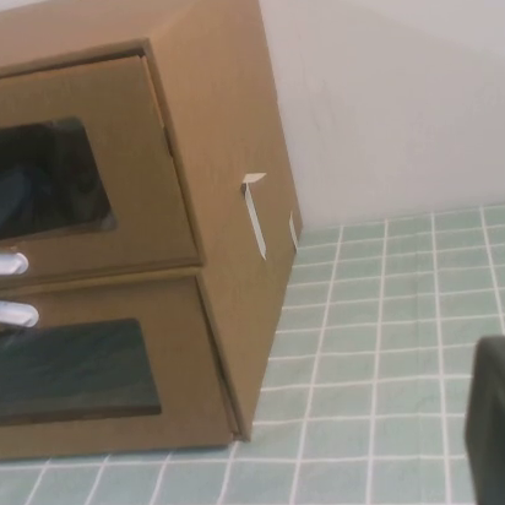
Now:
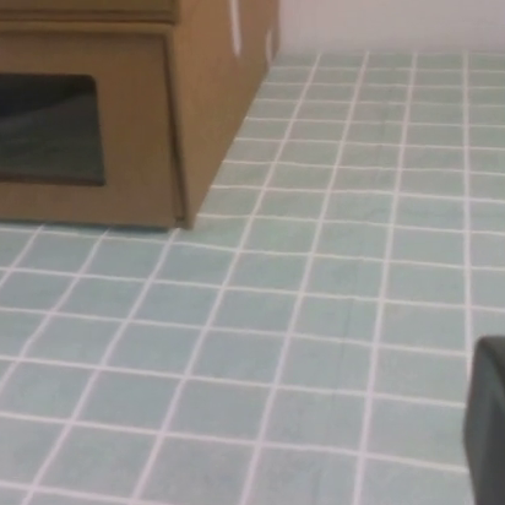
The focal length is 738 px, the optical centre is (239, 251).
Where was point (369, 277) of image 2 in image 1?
[432, 478]
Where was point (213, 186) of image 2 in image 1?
[263, 390]
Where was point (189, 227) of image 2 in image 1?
[247, 439]
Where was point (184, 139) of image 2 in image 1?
[230, 361]
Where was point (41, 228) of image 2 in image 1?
[107, 460]
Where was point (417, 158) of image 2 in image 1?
[455, 332]
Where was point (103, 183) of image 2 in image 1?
[159, 410]
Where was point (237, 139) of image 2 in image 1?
[278, 332]
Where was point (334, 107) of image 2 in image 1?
[364, 284]
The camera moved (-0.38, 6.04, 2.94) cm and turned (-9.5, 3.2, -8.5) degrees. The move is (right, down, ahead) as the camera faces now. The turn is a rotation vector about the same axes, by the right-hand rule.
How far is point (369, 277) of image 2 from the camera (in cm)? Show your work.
Same point in image 1: (432, 478)
Lens distortion: small
Without the rotation = (432, 478) rotated by (9.5, -3.2, 8.5) degrees = (357, 369)
Disparity in y = 369 - 277 = 92 px
Pixels from centre = 369 - 251 = 118 px
Depth = (focal length * move down - pixels from centre * move ahead) / disparity = (738 * 6.04 - 118 * 2.94) / 92 = (4457.52 - 346.92) / 92 = 4110.6 / 92 = 44.7 cm
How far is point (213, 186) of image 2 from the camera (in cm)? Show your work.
Same point in image 1: (263, 390)
Lens distortion: small
Without the rotation = (263, 390) rotated by (9.5, -3.2, 8.5) degrees = (210, 265)
Disparity in y = 265 - 186 = 79 px
Pixels from centre = 265 - 251 = 14 px
Depth = (focal length * move down - pixels from centre * move ahead) / disparity = (738 * 6.04 - 14 * 2.94) / 79 = (4457.52 - 41.16) / 79 = 4416.36 / 79 = 55.9 cm
